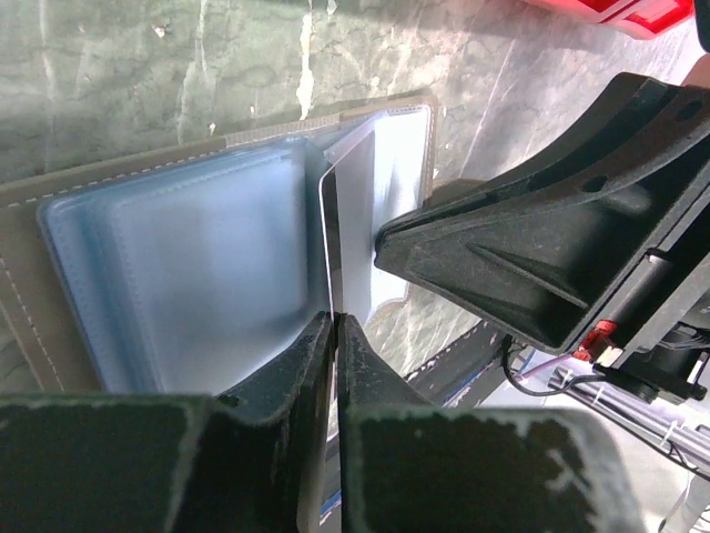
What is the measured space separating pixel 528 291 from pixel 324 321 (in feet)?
0.288

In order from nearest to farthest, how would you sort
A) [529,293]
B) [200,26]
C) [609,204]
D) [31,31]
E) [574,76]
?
[31,31] < [200,26] < [609,204] < [529,293] < [574,76]

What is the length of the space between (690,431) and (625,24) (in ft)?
2.253

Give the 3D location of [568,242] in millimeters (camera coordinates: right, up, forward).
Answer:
(80, 10, 162)

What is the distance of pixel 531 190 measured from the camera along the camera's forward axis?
0.171 metres

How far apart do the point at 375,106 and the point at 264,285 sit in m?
0.080

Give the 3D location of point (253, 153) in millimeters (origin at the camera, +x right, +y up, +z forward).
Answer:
(-27, 31, 116)

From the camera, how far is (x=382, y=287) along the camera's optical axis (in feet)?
0.664

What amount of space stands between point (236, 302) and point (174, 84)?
5.7cm

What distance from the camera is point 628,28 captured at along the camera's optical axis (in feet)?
0.778

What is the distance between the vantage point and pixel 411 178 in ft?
0.625

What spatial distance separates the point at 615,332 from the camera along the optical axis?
163 millimetres

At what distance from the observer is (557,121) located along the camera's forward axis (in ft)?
0.993

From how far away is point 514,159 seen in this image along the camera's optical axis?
27.2 cm

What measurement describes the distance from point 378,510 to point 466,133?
0.213 metres

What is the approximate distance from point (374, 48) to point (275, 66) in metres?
0.042

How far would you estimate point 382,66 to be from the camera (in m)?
0.153

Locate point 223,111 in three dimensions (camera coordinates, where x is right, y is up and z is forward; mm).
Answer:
(-35, 42, 116)

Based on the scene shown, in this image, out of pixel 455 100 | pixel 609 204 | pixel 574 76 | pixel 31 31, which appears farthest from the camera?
pixel 574 76

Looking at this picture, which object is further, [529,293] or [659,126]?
[529,293]

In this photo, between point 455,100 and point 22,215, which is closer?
point 22,215

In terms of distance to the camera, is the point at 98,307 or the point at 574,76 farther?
the point at 574,76

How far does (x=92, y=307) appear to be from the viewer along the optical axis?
0.095 m
